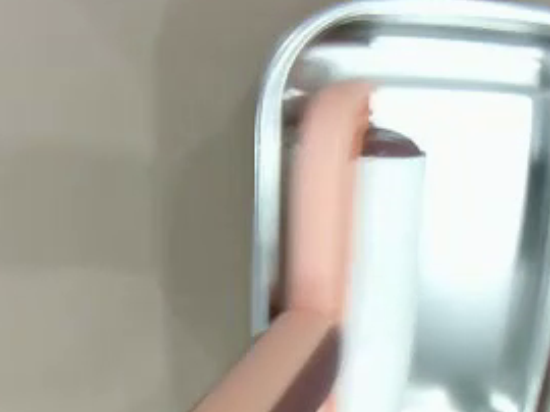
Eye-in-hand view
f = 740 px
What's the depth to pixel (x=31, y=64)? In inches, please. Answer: 8.8 in
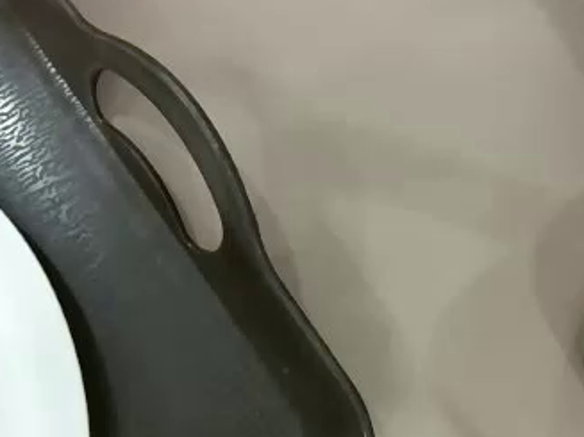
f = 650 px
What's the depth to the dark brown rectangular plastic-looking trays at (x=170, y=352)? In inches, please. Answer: 9.2 in
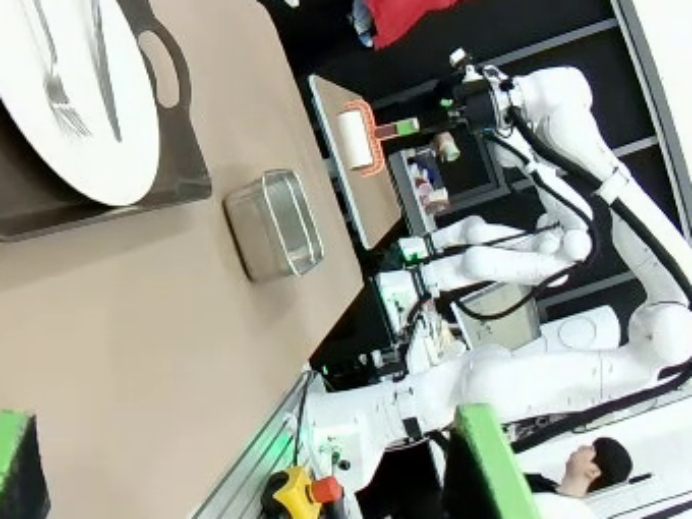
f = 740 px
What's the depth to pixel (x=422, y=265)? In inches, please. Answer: 98.3 in
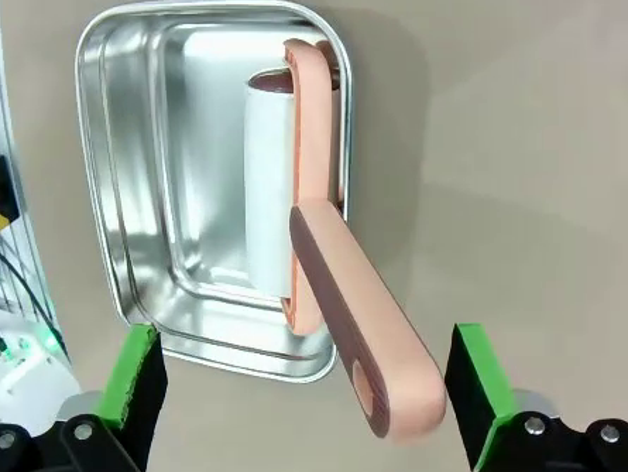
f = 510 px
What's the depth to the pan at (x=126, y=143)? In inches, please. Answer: 9.9 in
